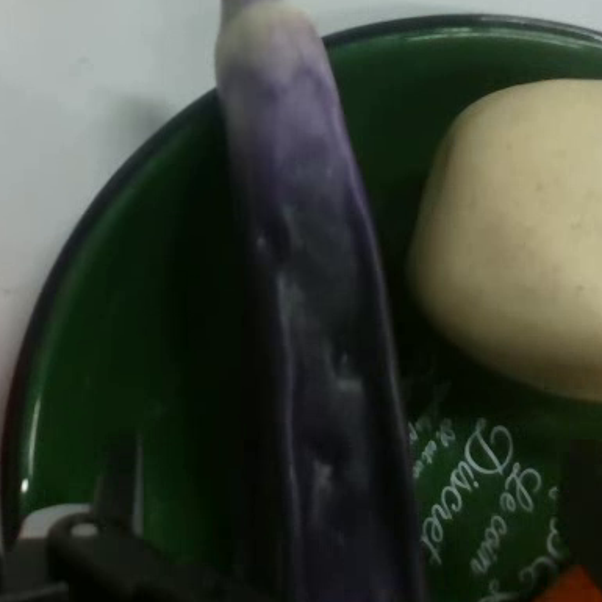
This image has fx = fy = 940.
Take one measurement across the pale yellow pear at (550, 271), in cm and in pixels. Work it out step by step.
Actual size ≈ 7.1 cm
Edges: (550, 80), (550, 394)
Size in the image = 394 − 80 = 314 px
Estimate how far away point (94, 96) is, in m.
0.27
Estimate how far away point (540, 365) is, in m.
0.21
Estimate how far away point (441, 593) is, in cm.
23.1
